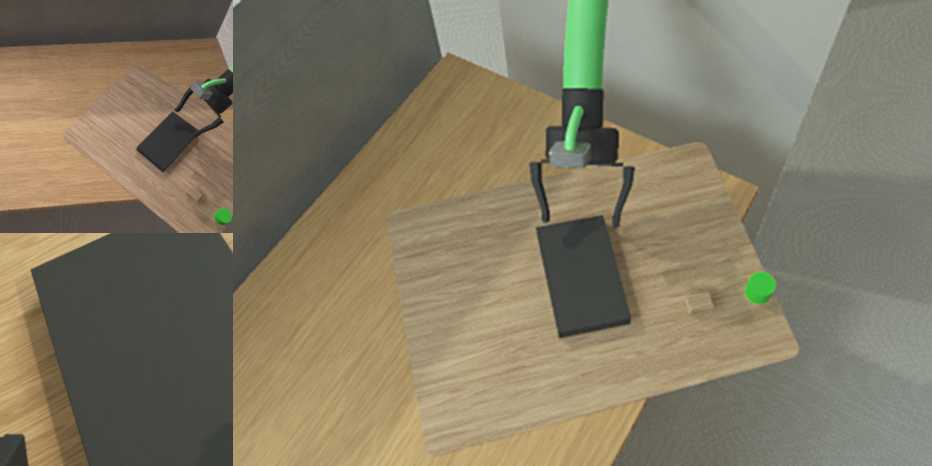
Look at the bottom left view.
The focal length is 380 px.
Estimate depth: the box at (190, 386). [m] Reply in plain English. Seen from the camera, the box at (190, 386) lies at a depth of 0.185 metres.
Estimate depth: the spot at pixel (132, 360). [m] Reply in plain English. Seen from the camera, the spot at pixel (132, 360) lies at a depth of 0.201 metres.
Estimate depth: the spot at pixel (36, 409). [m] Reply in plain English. Seen from the camera, the spot at pixel (36, 409) lies at a depth of 0.235 metres.
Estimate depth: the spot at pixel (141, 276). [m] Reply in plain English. Seen from the camera, the spot at pixel (141, 276) lies at a depth of 0.221 metres.
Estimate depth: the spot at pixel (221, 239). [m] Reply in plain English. Seen from the camera, the spot at pixel (221, 239) lies at a depth of 0.216 metres.
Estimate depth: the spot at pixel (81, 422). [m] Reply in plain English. Seen from the camera, the spot at pixel (81, 422) lies at a depth of 0.195 metres.
